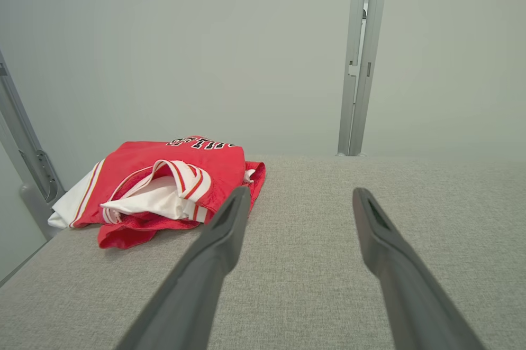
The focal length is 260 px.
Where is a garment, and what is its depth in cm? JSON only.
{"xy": [160, 185], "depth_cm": 29.2}
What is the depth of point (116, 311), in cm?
21.0
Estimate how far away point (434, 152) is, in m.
0.780
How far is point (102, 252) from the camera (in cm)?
26.7
